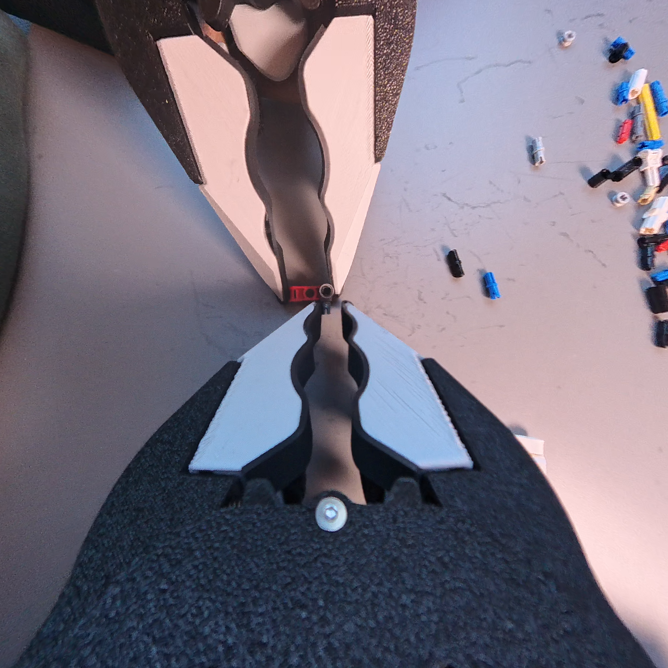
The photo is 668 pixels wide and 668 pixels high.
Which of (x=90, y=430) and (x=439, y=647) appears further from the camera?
(x=90, y=430)

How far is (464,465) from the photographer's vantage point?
6.4 centimetres

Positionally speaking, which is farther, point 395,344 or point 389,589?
point 395,344

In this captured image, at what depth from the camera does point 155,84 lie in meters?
0.094

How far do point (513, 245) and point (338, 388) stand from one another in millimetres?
134

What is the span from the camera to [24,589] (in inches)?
5.17

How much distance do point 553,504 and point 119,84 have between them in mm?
283

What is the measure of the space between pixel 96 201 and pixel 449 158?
0.211 metres

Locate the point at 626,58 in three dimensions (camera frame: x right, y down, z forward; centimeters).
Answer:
(19.6, -18.5, 18.8)

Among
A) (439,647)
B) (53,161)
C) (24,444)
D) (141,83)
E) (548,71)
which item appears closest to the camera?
(439,647)

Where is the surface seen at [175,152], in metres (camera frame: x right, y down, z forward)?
(-0.059, -0.068, 0.105)

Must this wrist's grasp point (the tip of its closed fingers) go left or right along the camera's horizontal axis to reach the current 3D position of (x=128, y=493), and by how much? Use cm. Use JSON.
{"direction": "left", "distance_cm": 4.3}

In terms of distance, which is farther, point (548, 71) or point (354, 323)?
point (548, 71)

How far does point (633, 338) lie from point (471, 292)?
0.097 metres

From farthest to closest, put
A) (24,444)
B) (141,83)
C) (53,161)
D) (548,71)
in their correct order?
1. (548,71)
2. (53,161)
3. (24,444)
4. (141,83)

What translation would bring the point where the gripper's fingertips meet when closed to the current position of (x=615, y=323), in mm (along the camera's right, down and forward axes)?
(164, 8, 10)

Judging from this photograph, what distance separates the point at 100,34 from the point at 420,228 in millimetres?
223

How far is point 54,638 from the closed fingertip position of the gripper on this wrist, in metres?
0.133

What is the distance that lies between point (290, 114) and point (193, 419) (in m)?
0.188

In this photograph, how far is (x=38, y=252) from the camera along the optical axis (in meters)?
0.156

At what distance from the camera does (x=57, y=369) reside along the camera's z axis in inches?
5.79

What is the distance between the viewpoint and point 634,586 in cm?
14.3

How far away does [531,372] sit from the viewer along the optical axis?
15.7cm

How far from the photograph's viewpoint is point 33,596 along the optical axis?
13.1 cm

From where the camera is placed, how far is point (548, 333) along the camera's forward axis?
16.1 centimetres

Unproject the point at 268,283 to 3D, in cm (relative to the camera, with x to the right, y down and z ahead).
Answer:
(-3.4, -2.6, 14.6)

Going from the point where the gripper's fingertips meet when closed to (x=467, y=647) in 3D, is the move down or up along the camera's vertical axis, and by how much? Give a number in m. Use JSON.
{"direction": "down", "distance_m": 0.057}
